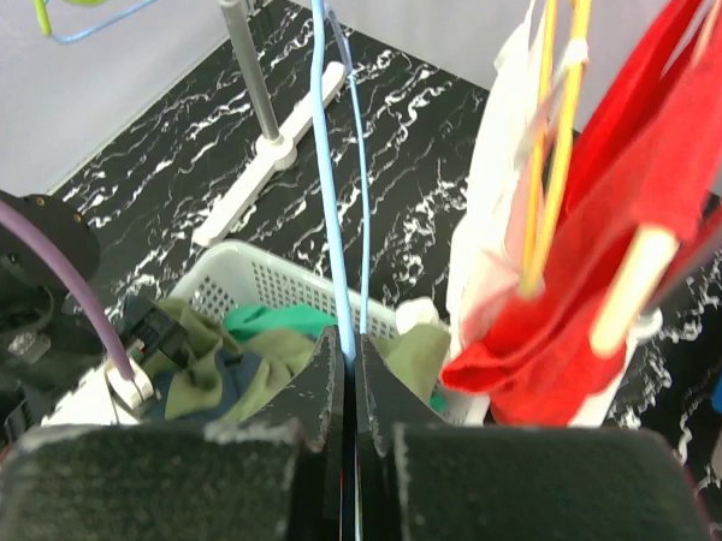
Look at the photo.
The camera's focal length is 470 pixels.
In this image, which is closer: pixel <164, 147> or pixel <718, 489>?

pixel <718, 489>

Is the distance from the camera to pixel <496, 299> smaller than the distance from the camera to pixel <291, 339>?

yes

Could you figure out which of pixel <266, 304> and pixel <572, 256> is farther away?

pixel <266, 304>

how far apart pixel <266, 304> and pixel <496, 299>
A rough figure will do.

0.32 m

Pixel <291, 339> to pixel <235, 284>, how far? A rough figure will do.

0.15 m

Give me the depth of pixel <235, 284>. A rough figure will do.

0.57 m

